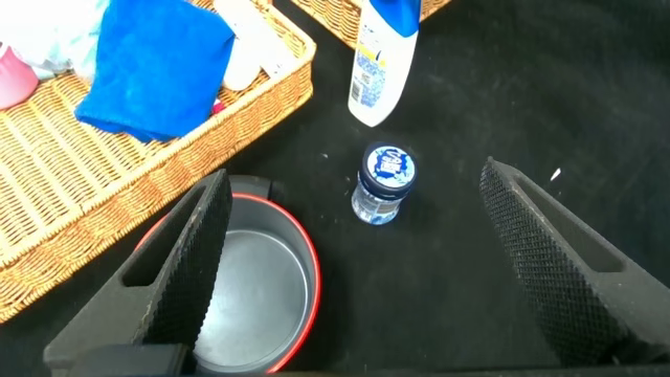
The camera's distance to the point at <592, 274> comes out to 3 inches.
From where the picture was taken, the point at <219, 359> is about 11 inches away.
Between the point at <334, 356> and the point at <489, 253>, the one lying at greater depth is the point at <489, 253>.
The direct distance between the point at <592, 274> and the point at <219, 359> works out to 11 inches.
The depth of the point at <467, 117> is 16 inches.
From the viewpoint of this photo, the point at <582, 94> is 17 inches away.
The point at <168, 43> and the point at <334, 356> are 14 inches apart.
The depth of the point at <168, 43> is 14 inches.
